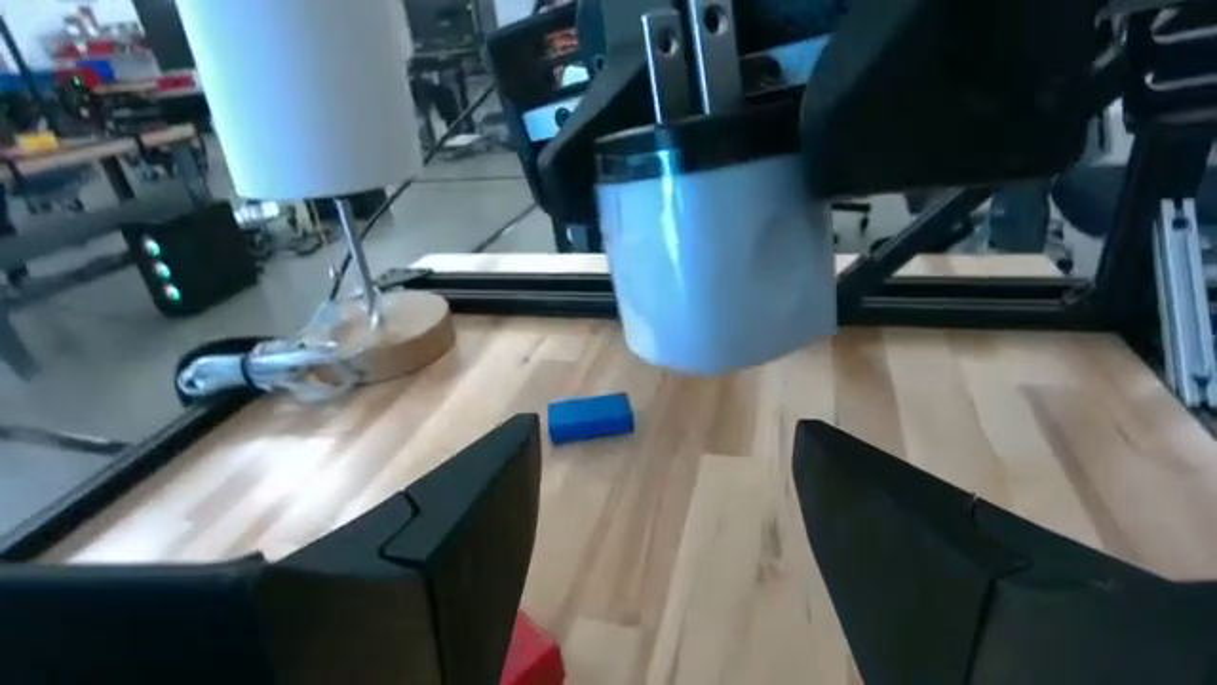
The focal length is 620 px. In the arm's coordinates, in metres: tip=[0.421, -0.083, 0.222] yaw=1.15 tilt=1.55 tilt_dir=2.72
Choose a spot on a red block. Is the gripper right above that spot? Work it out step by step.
Red block: at (535, 655)
Where the gripper would land: (669, 455)
Offset right in the image ≈ -0.048 m
Offset up in the image ≈ 0.112 m, after correcting for the viewing angle (in raw pixels, the point is below the landing spot)
Image right, in the arm's axes = (cos(yaw), sin(yaw)) = (cos(1.15), sin(1.15)) = (0.408, 0.913)
Image up, in the arm's axes = (-sin(yaw), cos(yaw)) = (-0.913, 0.408)
Move = offset right × image right + offset up × image up = -0.048 × (0.408, 0.913) + 0.112 × (-0.913, 0.408) = (-0.122, 0.002) m
Target = tip + move = (0.421, -0.083) + (-0.122, 0.002) = (0.299, -0.081) m
Length of the move = √((-0.122)² + 0.002²) = 0.122 m
Lined up (within 0.02 m)? 0.122 ≥ 0.02, so no
